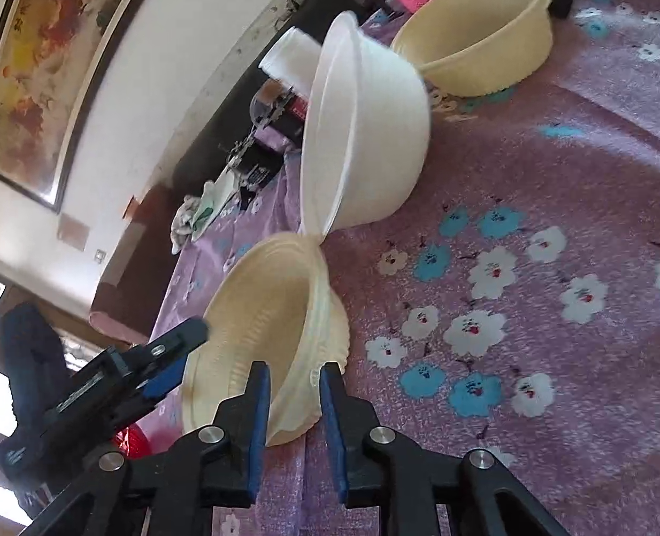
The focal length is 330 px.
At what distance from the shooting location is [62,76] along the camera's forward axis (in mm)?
1193

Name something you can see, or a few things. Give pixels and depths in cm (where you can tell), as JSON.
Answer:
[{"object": "cream bowl", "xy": [483, 40]}, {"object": "white bowl", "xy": [366, 131], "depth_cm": 13.2}]

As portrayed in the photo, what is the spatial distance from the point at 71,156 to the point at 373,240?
2.328m

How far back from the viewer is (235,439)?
0.072 m

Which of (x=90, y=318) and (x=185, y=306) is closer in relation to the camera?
(x=185, y=306)

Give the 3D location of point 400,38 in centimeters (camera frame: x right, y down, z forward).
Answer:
(6.4, -19.1, 22.1)

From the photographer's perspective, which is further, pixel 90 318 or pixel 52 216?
pixel 52 216

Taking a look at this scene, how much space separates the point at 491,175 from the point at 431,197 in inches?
1.61

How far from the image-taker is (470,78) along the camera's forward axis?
0.543 feet

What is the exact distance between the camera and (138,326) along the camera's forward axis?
1.313 metres

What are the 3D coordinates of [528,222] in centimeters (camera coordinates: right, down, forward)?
(9.2, -2.2, 13.0)

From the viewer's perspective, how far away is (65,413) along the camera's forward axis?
117 mm

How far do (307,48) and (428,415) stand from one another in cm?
45.5

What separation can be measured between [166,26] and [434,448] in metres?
1.897

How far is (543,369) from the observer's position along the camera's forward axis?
0.323 ft

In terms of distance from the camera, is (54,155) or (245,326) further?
(54,155)

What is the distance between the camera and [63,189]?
5.753ft

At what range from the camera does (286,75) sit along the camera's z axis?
0.402 metres
